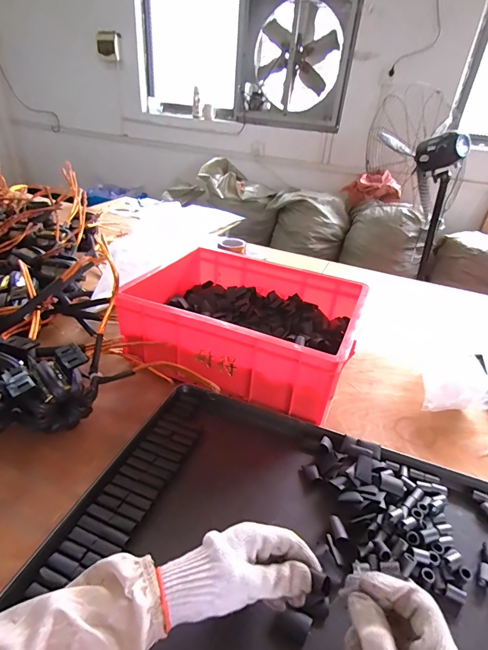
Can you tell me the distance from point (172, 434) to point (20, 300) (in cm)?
39.0

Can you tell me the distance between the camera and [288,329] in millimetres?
702

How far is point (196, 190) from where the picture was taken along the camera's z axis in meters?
2.752

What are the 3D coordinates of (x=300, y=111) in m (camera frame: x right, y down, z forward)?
(0.387, -1.459, 2.467)

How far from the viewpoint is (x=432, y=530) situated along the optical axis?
1.415ft

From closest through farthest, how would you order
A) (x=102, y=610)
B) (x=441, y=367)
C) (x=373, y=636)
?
1. (x=373, y=636)
2. (x=102, y=610)
3. (x=441, y=367)

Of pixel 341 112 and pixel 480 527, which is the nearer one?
pixel 480 527

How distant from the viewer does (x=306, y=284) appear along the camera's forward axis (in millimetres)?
756

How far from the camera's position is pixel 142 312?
593 mm

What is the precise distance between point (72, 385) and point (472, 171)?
2571 millimetres

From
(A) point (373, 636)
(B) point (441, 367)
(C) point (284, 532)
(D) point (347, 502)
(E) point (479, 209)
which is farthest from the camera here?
(E) point (479, 209)

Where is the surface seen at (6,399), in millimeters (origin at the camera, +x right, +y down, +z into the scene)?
(-336, 106, 510)

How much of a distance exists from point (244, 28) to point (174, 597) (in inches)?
112.09

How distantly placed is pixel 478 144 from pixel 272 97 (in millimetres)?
1371

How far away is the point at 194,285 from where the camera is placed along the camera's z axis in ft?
2.743

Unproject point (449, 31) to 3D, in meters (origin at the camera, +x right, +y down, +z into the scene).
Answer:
(1.085, -1.551, 1.907)

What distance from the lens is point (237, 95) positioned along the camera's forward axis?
2516 millimetres

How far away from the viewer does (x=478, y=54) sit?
1981 mm

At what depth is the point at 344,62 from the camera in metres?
2.201

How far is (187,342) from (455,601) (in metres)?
0.471

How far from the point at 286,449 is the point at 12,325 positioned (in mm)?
521

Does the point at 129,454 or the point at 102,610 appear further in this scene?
the point at 129,454

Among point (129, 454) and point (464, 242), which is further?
point (464, 242)
